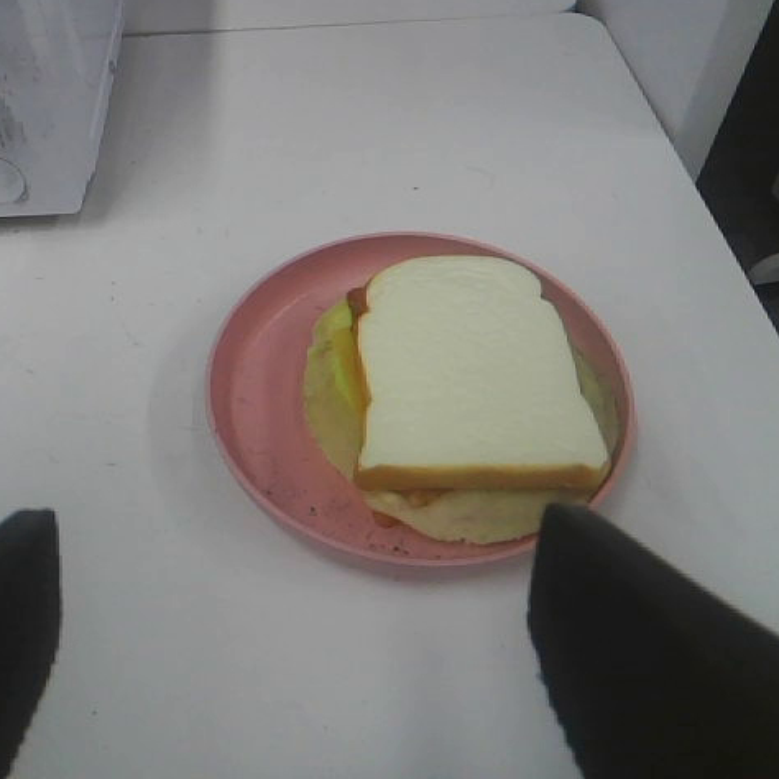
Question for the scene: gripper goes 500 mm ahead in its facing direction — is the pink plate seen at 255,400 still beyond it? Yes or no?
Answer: no
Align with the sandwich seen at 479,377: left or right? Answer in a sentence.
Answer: I'd say right.
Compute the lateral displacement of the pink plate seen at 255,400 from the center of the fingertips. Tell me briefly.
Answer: About 15 mm to the left, I think.
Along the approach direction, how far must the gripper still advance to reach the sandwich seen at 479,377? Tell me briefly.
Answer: About 254 mm, forward only.
